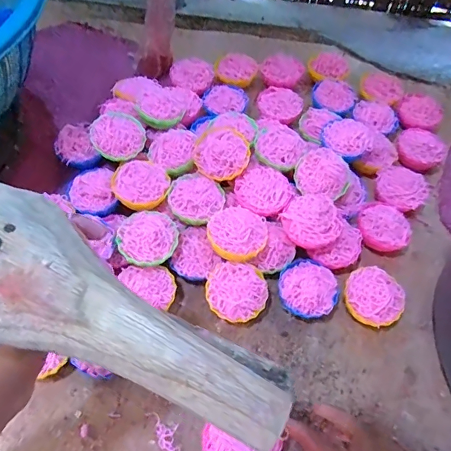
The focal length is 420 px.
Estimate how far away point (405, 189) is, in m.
0.501
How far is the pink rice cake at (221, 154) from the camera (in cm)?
46.7
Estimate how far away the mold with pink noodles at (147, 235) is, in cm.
42.6
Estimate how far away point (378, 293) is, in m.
0.419
